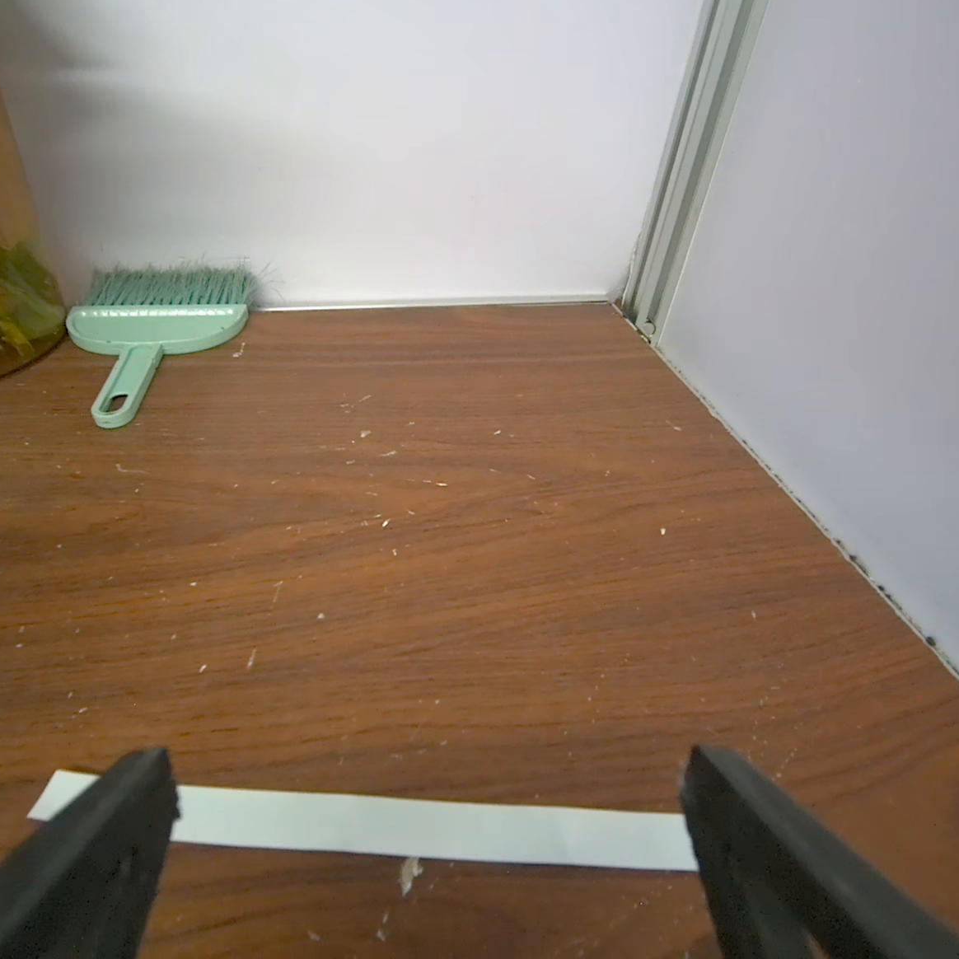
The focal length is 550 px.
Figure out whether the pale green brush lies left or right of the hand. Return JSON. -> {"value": "left"}
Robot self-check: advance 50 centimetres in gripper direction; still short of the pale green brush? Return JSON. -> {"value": false}
